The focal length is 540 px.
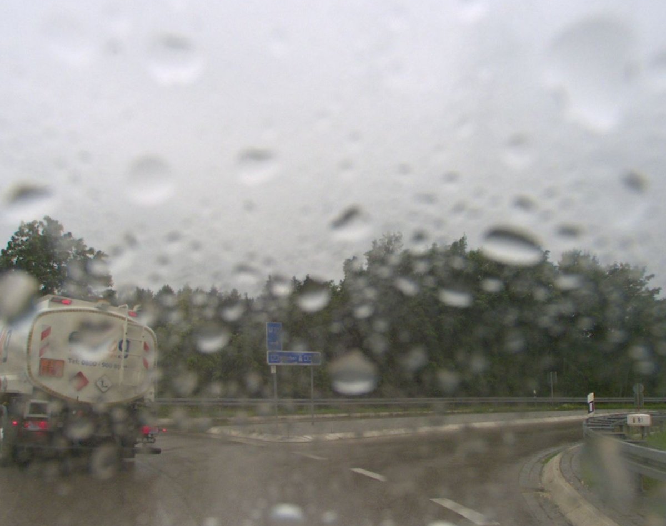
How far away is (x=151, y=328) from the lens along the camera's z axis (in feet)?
33.2

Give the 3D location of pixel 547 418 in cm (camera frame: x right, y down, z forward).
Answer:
(953, 681, 2357)

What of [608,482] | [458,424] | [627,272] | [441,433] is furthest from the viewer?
[627,272]

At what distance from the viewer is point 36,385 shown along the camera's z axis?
8513 millimetres

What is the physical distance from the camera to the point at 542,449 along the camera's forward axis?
13.3 m

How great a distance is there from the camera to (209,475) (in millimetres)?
9489

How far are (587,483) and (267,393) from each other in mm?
11533

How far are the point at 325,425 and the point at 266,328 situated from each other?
3.83 meters

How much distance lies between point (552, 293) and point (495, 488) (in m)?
35.4

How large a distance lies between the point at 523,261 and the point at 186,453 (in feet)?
123

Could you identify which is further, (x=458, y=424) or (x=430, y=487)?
(x=458, y=424)

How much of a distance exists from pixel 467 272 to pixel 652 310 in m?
17.5

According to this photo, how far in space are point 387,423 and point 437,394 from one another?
20191 millimetres

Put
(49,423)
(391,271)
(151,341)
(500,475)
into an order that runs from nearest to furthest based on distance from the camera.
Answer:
1. (49,423)
2. (500,475)
3. (151,341)
4. (391,271)

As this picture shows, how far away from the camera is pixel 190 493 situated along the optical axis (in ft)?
30.6

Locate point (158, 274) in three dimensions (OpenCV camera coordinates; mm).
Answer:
(-3306, 225, 10156)

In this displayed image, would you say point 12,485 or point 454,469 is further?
point 454,469

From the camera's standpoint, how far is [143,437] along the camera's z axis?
937cm

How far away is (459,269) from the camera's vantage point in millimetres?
41015

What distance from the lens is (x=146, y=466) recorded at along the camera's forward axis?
909cm

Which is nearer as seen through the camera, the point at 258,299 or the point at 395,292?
the point at 258,299

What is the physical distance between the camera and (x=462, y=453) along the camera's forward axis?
12108mm

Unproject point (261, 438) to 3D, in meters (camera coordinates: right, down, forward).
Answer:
(-2.33, 5.61, 16.78)
